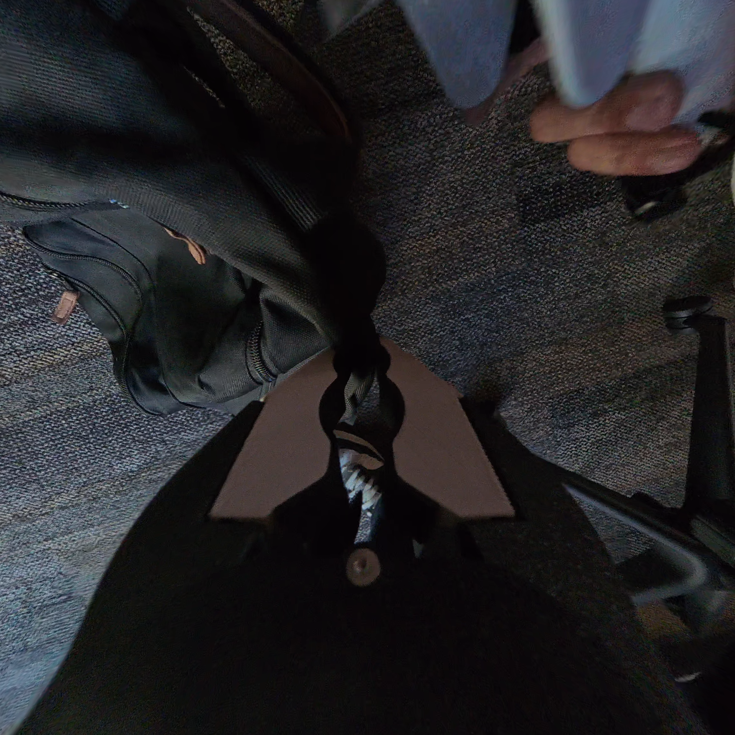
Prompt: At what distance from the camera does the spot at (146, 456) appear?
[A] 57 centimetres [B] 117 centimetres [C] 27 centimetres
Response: [A]

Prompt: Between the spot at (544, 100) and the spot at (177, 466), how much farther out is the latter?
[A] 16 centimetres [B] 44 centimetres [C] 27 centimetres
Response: [B]

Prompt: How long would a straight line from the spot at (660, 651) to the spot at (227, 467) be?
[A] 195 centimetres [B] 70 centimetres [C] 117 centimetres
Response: [C]

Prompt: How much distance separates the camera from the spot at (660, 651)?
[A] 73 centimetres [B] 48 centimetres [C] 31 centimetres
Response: [A]

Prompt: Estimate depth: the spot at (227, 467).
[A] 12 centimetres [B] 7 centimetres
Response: [B]

